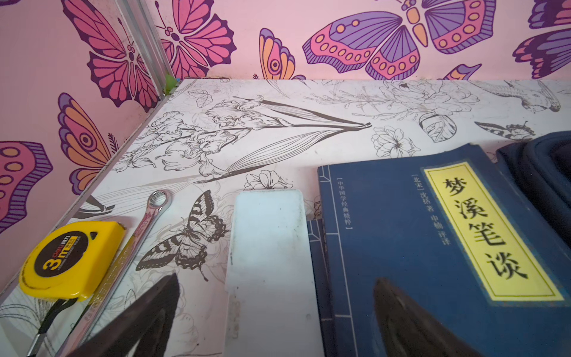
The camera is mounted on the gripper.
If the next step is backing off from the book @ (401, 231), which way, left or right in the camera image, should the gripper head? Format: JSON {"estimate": "left"}
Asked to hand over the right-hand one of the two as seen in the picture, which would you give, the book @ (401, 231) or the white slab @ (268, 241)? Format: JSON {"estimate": "the book"}
